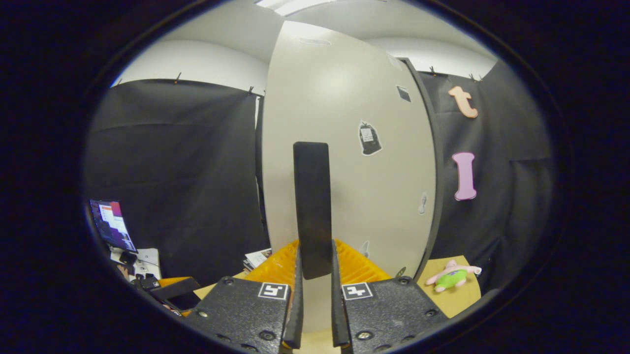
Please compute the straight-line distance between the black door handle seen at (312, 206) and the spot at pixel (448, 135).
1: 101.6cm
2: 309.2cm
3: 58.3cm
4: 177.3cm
1
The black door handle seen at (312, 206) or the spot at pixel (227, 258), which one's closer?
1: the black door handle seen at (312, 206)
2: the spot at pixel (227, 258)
1
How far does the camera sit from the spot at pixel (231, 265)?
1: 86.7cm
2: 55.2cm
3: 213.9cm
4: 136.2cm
1
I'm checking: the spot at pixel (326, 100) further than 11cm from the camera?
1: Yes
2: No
1
